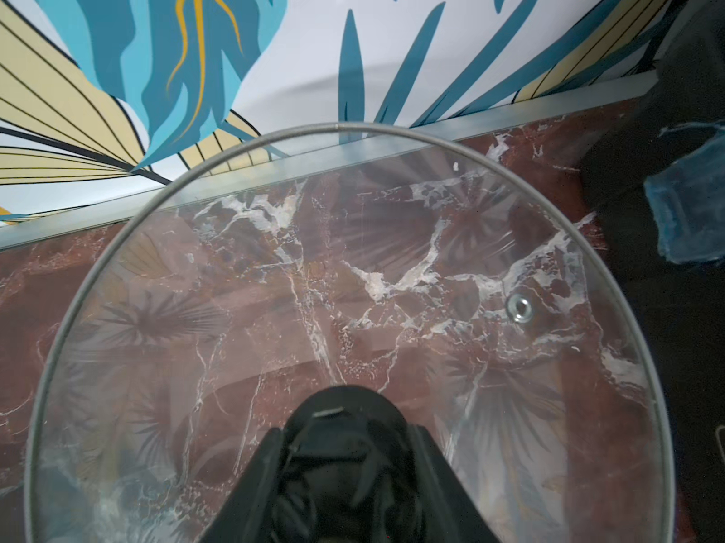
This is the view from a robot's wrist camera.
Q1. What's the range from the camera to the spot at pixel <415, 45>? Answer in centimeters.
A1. Estimated at 20.3 centimeters.

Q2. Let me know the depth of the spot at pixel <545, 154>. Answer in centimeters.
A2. The depth is 24.9 centimeters.

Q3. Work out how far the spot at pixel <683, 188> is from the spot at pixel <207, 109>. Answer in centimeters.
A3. My estimate is 28.1 centimeters.

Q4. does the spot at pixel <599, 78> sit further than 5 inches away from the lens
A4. yes

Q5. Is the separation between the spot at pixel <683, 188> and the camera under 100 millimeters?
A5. no

